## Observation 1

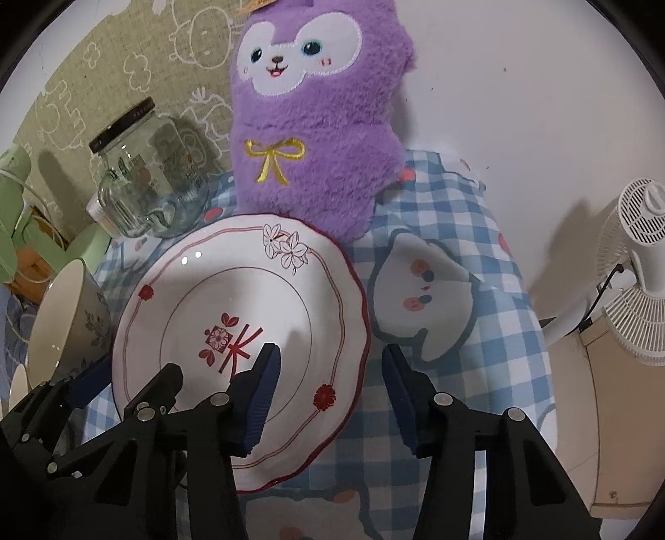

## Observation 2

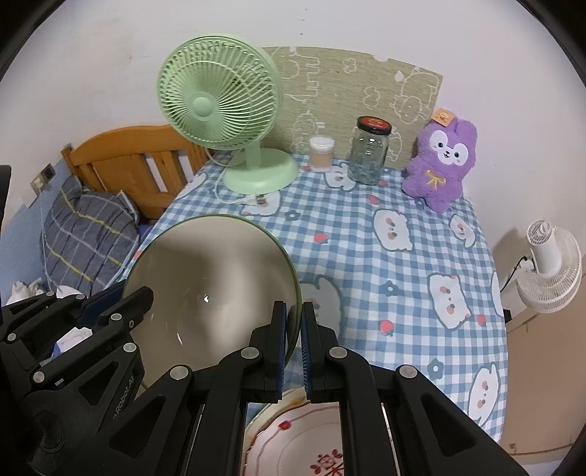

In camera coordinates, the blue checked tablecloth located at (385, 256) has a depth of 34.9 cm.
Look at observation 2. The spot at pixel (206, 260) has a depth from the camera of 16.0 cm.
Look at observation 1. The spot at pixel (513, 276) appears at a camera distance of 14.6 cm.
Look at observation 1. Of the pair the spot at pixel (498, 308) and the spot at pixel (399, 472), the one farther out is the spot at pixel (498, 308).
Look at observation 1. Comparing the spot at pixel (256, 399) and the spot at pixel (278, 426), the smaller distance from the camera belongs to the spot at pixel (256, 399).
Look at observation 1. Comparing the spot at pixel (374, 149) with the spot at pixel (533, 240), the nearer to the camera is the spot at pixel (374, 149).
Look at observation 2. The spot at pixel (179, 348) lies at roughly 14.2 cm from the camera.
